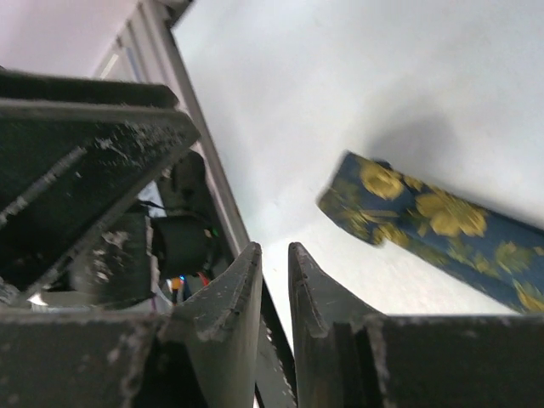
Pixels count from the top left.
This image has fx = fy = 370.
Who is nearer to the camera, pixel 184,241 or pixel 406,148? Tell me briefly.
Closer: pixel 406,148
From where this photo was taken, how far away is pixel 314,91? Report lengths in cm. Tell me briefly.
Maybe 30.4 centimetres.
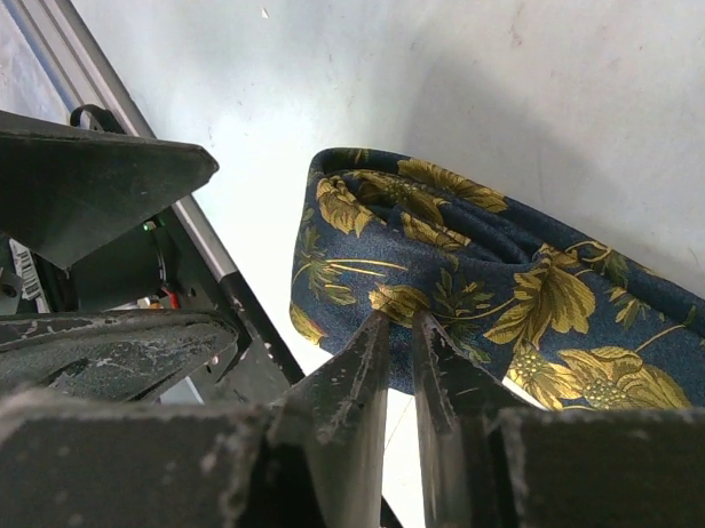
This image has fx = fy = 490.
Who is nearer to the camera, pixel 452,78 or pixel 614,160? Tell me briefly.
Closer: pixel 614,160
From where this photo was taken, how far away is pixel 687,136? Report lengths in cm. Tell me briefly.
Maybe 11.9 centimetres.
